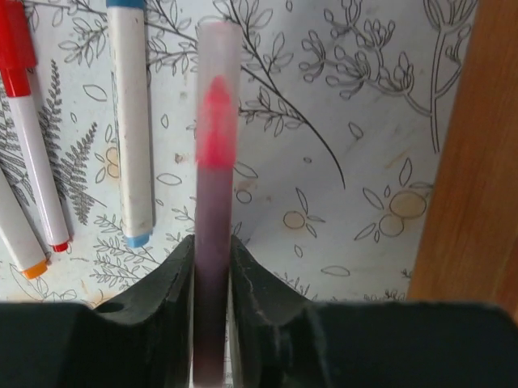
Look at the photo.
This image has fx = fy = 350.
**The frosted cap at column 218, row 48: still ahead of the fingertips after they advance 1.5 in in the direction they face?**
No.

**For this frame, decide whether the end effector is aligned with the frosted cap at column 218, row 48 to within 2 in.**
No.

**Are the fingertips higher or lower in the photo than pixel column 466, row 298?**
Higher.

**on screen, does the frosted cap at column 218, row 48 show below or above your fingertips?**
Above.

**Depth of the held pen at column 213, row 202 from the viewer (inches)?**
4.4 in.

